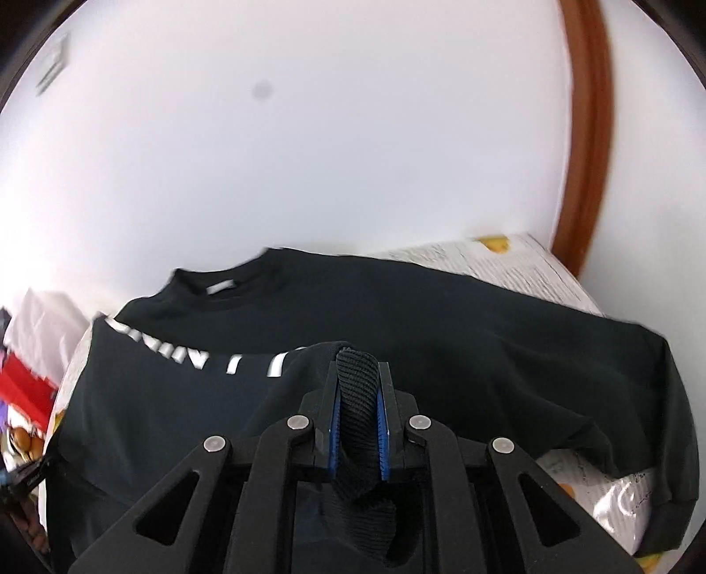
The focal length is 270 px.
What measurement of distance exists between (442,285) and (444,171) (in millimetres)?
156

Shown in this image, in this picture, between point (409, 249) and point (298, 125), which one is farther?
point (409, 249)

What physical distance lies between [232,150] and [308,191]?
11.5cm

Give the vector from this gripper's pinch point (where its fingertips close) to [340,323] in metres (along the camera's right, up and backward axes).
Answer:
(-0.022, 0.010, -0.169)

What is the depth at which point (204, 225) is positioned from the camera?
0.33 metres

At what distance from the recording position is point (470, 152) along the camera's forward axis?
12.16 inches

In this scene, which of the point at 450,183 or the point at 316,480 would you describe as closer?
the point at 316,480

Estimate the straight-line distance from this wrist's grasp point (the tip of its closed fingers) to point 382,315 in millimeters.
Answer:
168

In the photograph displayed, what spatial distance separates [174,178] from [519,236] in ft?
1.77

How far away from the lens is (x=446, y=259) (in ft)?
1.24

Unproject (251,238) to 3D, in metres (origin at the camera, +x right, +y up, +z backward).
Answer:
(-0.153, 0.086, -0.358)

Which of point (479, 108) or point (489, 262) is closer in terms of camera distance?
point (479, 108)

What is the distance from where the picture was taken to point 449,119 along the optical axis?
277 millimetres

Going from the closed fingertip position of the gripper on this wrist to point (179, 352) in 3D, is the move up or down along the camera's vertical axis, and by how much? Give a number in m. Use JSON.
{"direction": "down", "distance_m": 0.029}

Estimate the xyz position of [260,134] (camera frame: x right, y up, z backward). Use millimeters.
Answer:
(-118, 198, -266)

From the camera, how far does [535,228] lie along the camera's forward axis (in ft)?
1.30

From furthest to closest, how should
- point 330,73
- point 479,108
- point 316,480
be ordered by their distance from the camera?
1. point 479,108
2. point 330,73
3. point 316,480

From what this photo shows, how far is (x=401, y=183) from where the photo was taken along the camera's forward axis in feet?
1.09

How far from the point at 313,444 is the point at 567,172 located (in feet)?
1.65

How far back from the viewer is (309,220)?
35.4 cm

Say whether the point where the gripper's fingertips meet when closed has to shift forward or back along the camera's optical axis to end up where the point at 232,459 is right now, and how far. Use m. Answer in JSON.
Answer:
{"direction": "back", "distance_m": 0.068}

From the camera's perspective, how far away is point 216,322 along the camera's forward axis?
1.059 ft

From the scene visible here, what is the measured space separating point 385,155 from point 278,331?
9.85 inches

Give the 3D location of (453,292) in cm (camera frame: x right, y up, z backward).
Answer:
(10.9, 0.8, -30.3)

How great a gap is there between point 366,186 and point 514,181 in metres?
0.23

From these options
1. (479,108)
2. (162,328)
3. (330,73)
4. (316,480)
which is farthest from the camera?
(162,328)

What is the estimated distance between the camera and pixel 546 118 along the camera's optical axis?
0.27 m
